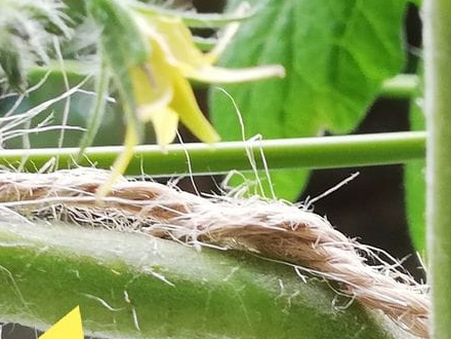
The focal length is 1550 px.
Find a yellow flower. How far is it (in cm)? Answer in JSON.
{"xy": [175, 83], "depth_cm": 16.3}
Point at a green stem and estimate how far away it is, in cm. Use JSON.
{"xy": [109, 308], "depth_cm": 17.4}
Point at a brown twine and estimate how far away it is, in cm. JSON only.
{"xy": [182, 218], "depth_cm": 18.5}
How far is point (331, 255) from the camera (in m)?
0.18
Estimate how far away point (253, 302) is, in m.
0.18
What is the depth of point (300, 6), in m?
0.27
